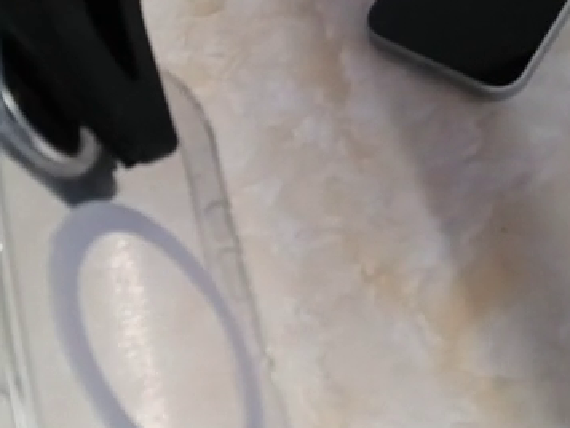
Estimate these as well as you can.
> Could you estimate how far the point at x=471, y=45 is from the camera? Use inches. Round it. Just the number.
12
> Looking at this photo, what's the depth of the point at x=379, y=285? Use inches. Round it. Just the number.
11
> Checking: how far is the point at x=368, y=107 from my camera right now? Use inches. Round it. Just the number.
12
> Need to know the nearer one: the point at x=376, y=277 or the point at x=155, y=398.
point at x=155, y=398
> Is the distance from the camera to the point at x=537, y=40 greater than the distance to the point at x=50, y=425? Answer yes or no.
Yes.
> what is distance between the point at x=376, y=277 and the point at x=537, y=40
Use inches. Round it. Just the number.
4
